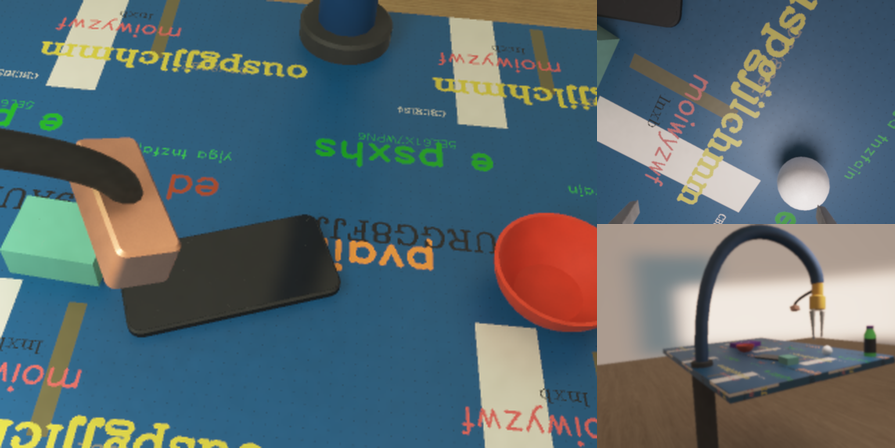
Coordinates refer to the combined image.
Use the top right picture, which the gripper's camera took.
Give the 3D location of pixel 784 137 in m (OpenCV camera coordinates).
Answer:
(0.034, 0.022, 0.216)

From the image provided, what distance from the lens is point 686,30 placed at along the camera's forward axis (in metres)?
0.193

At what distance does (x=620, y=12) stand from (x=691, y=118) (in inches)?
3.85

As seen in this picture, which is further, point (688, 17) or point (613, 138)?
point (613, 138)

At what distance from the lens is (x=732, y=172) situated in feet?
0.759

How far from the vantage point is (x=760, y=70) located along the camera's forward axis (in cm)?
19.9

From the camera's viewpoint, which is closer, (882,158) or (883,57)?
(883,57)

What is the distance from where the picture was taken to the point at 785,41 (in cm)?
19.0

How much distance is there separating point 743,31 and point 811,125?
97 mm

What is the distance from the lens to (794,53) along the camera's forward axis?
0.632 feet

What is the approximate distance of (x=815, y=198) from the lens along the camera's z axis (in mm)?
185

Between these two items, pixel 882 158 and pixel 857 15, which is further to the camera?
pixel 882 158

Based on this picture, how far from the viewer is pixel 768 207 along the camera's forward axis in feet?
0.794

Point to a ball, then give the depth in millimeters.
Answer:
(803, 183), 185 millimeters

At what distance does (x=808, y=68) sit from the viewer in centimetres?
19.6

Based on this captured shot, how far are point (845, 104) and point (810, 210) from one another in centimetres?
11.1

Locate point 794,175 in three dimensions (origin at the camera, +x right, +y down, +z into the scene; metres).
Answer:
(0.038, 0.049, 0.190)

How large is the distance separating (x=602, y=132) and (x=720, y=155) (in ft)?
0.368
